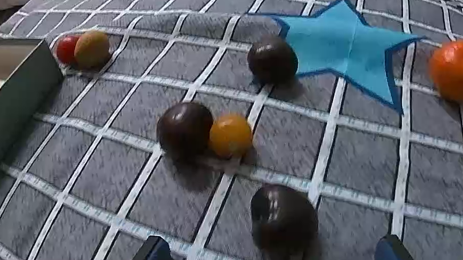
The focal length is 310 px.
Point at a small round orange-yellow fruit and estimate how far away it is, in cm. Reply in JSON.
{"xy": [229, 138], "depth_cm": 13.7}
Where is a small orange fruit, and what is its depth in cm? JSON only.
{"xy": [458, 64], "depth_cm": 14.8}
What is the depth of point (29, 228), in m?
0.122
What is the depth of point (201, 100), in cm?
16.5
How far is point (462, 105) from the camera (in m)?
0.165
